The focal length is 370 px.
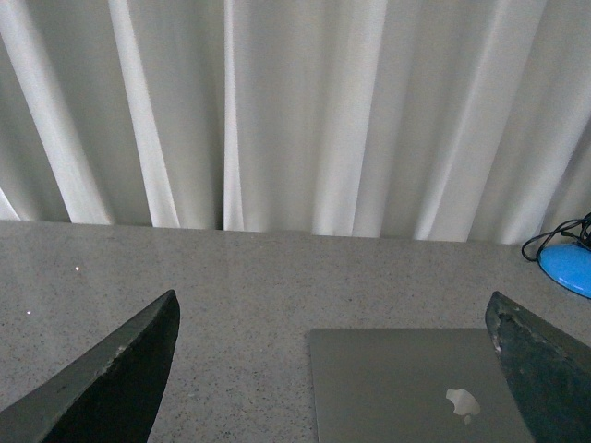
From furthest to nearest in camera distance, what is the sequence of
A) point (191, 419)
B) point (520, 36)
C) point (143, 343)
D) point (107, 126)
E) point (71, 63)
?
point (107, 126) > point (71, 63) > point (520, 36) > point (191, 419) > point (143, 343)

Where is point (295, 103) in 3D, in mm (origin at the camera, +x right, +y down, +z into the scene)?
(2, -189, 566)

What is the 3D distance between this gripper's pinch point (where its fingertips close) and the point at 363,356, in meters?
0.354

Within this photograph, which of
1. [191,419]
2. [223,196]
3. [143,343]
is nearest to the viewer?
[143,343]

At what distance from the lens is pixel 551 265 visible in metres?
0.585

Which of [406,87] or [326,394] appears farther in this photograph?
[406,87]

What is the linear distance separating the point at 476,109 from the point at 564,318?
12.41 inches

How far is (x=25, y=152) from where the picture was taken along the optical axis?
0.618 metres

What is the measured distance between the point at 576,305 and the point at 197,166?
0.607 m

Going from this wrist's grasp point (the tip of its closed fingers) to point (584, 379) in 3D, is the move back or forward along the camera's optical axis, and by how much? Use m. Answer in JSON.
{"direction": "back", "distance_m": 0.033}

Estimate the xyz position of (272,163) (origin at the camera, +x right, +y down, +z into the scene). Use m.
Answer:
(-0.035, -0.102, 0.598)

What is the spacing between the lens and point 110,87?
1.808 feet

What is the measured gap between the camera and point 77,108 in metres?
0.550

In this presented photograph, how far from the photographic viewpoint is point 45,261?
564mm

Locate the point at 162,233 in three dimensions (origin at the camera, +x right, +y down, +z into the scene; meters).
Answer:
(-0.231, 0.012, 0.641)

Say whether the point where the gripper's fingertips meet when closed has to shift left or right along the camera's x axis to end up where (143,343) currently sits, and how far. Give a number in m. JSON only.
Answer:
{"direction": "left", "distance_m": 0.041}

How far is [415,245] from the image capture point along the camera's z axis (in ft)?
2.106

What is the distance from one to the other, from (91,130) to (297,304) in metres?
0.423

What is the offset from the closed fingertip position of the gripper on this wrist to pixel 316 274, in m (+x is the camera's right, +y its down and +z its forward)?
(0.024, 0.051, 0.462)

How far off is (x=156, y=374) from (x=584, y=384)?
8.8 cm

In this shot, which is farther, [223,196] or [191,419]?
[223,196]

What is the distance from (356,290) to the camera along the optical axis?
536mm

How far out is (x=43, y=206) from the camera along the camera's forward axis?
0.679m

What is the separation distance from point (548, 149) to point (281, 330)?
1.593 ft

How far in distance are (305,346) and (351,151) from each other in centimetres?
29.4

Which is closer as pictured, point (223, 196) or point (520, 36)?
point (520, 36)

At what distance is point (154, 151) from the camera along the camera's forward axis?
56.1cm
